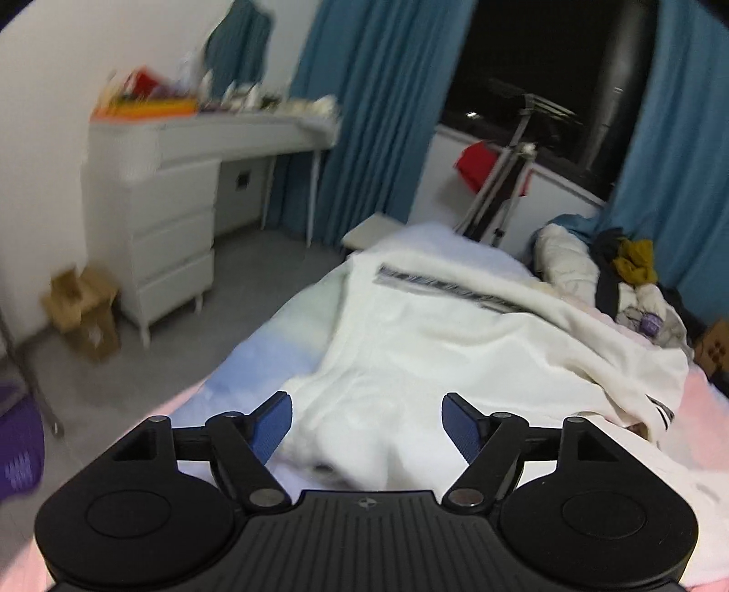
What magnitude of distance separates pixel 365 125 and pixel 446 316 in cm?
162.9

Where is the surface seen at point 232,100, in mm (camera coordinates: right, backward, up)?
(-611, -1222, 975)

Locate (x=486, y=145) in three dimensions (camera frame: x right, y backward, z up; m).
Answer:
(0.553, -1.383, 0.801)

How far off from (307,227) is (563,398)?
187.8cm

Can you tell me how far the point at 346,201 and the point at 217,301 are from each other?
962 mm

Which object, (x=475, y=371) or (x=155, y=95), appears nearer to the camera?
(x=475, y=371)

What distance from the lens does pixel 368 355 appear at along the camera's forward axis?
37.6 cm

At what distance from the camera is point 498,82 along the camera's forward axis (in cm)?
145.4

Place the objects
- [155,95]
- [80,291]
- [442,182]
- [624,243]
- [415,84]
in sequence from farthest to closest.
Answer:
[442,182]
[415,84]
[624,243]
[80,291]
[155,95]

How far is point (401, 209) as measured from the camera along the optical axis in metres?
1.86

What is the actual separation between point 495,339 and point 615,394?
0.652ft

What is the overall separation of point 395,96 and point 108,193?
1.43 m

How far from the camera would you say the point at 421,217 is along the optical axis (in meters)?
1.91

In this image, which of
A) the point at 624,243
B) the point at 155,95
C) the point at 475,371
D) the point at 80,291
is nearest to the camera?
the point at 475,371

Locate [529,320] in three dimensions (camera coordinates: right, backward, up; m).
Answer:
(0.248, -0.486, -0.005)

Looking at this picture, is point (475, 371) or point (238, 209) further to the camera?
point (238, 209)

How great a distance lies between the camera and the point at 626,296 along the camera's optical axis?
1.08 m

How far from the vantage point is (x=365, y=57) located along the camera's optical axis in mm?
1491

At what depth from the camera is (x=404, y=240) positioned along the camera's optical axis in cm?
67.3

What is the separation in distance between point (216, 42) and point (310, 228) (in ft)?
4.05

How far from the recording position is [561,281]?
112.0 centimetres

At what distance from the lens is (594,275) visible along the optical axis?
115.9 centimetres

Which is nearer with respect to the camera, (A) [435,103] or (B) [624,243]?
(B) [624,243]
